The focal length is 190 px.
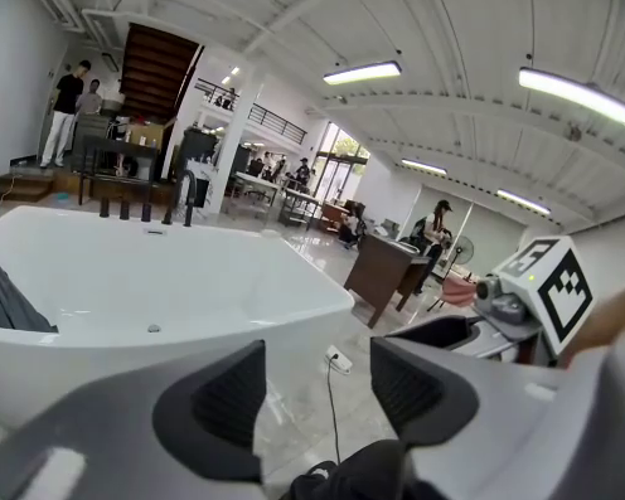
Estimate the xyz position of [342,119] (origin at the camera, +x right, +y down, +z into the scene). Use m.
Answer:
(0.654, -2.917, 3.706)

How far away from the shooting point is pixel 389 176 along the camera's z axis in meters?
5.212

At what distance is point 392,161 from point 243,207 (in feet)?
14.179

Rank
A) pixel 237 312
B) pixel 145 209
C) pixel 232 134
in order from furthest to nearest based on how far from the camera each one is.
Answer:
pixel 232 134 > pixel 237 312 > pixel 145 209

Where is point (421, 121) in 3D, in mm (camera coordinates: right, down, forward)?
(1993, -2362, 2805)

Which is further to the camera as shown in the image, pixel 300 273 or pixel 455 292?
pixel 455 292

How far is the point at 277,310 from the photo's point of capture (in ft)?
3.391

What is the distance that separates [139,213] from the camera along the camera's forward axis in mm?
2027

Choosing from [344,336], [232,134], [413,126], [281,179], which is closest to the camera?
[344,336]

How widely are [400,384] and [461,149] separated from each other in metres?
4.678

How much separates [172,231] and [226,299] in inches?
18.95

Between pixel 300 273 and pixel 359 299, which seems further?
pixel 359 299

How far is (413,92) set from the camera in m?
2.097

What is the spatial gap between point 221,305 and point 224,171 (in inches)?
101.09

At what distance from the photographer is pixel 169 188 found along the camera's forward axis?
2473 millimetres

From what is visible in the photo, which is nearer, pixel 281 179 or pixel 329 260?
pixel 329 260

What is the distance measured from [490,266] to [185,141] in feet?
24.880

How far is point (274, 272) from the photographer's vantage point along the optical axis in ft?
3.663

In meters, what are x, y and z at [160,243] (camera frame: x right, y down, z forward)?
(-0.699, -0.029, 0.741)

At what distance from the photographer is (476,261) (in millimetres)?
4479

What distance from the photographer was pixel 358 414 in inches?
31.65

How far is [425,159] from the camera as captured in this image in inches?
165.17

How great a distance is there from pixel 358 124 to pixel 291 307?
453.2 centimetres
